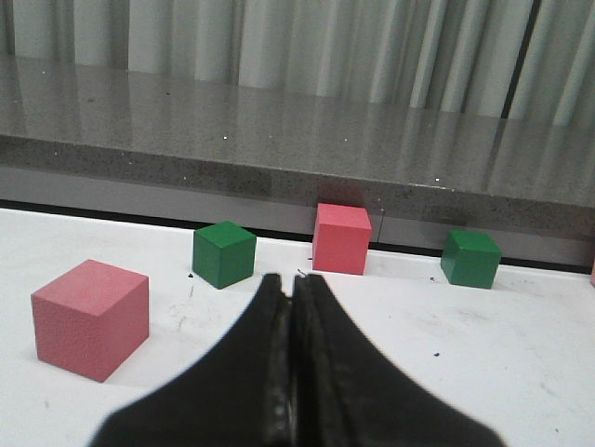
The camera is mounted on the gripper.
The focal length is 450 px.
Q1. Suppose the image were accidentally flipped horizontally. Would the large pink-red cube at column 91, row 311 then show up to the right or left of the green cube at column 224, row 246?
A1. right

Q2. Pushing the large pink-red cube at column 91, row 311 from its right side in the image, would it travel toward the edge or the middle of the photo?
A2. the edge

